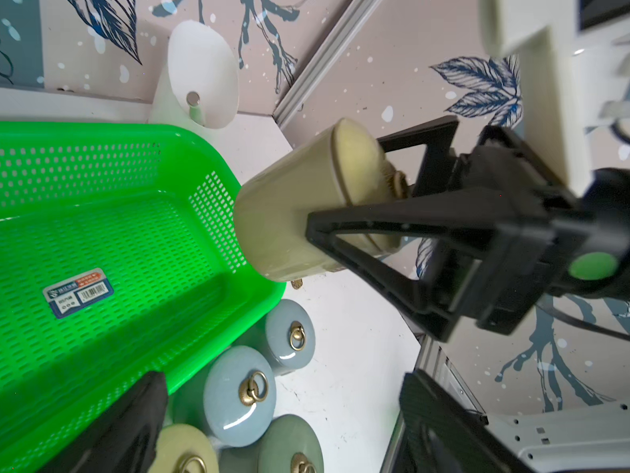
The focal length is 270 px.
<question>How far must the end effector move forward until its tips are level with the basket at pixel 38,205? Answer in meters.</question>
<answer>Around 0.213 meters forward.</answer>
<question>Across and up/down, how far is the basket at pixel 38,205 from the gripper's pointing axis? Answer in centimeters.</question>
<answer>It's 27.2 centimeters left and 2.6 centimeters down in the gripper's frame.</answer>
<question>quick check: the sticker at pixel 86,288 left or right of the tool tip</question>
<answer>From what I can see, left.</answer>
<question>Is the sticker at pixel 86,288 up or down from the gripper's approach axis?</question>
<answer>It's down in the gripper's frame.</answer>
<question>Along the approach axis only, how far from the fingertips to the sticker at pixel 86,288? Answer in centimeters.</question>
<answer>17.5 centimeters or so.</answer>
